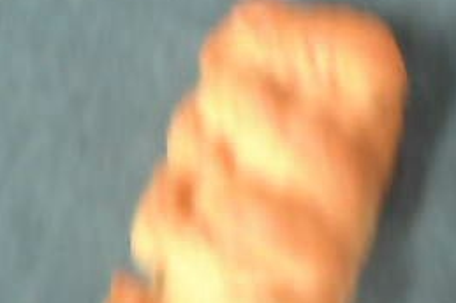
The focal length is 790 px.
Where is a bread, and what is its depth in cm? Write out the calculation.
Pixel: (261, 212)
Endpoints: (148, 185), (364, 259)
Size in pixels = sqrt((364 - 148)^2 + (259 - 185)^2) = 228 px
Actual size ≈ 5.6 cm
Distance from the camera = focal length * actual size / size in pixels = 790 * 5.6 / 228 = 19.4 cm
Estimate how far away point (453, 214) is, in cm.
20.9
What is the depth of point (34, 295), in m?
0.245
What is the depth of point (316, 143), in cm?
18.3
